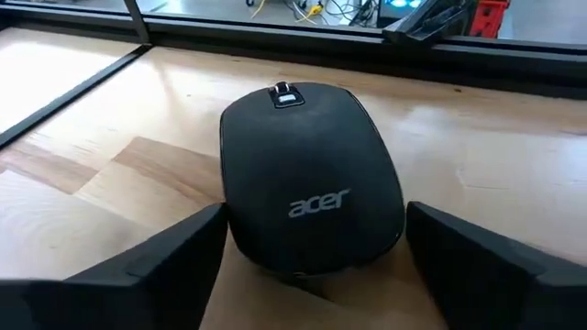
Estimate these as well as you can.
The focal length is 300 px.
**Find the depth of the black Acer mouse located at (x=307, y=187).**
It's about 0.095 meters away.

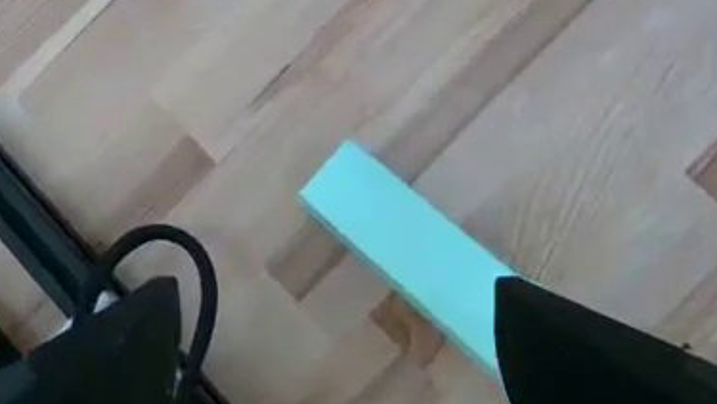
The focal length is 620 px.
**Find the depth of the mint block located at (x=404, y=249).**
It's about 0.207 meters away.

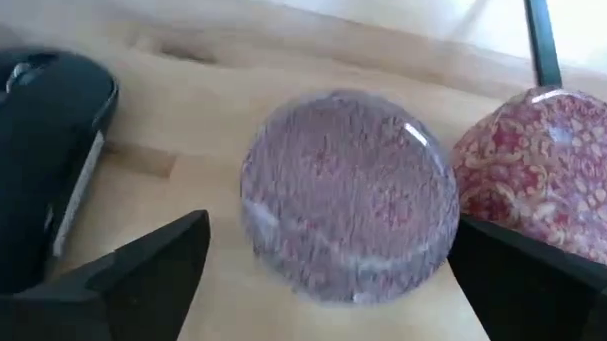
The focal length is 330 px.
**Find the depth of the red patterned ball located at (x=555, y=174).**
It's about 0.091 meters away.

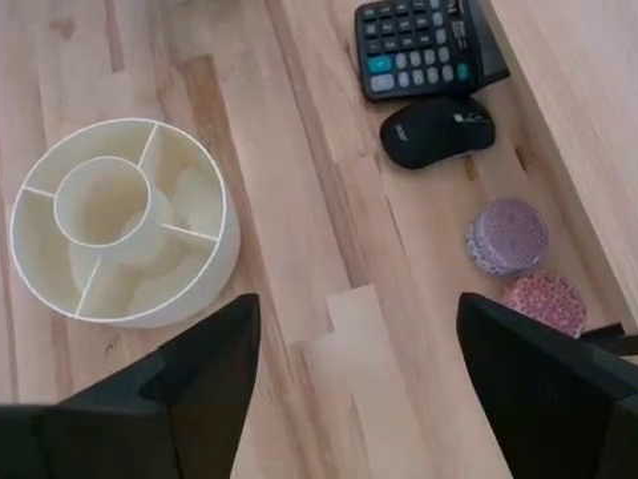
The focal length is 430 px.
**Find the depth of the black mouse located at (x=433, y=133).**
It's about 0.398 meters away.

